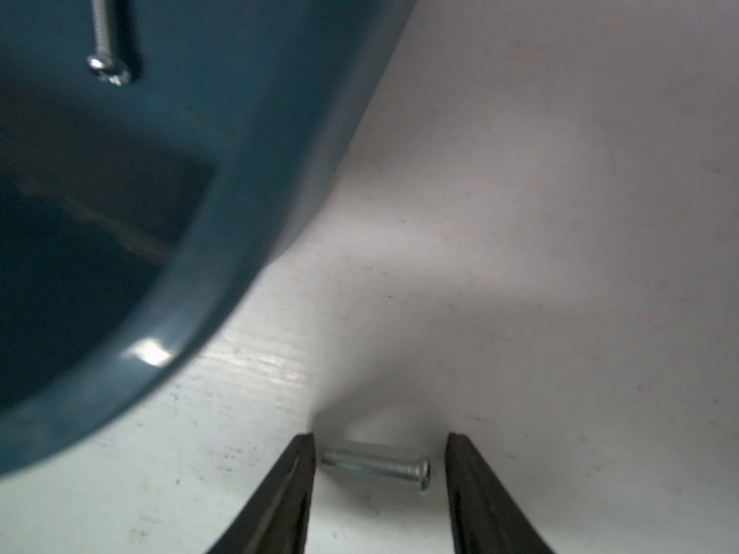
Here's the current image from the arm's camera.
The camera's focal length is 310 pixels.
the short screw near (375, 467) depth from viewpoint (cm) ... 10.1
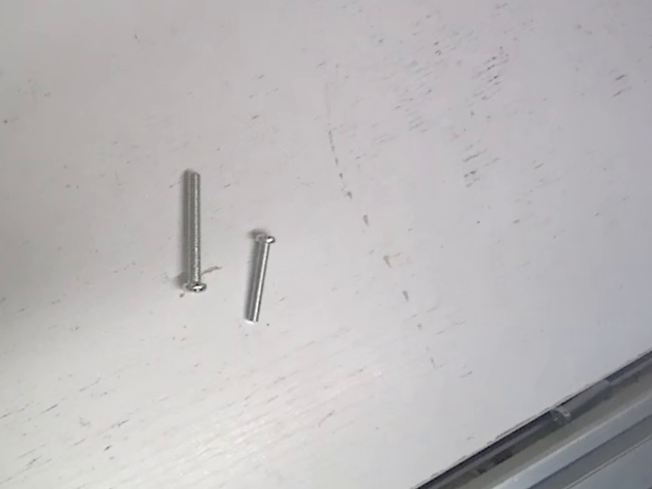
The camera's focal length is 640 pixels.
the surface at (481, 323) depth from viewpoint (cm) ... 30.6
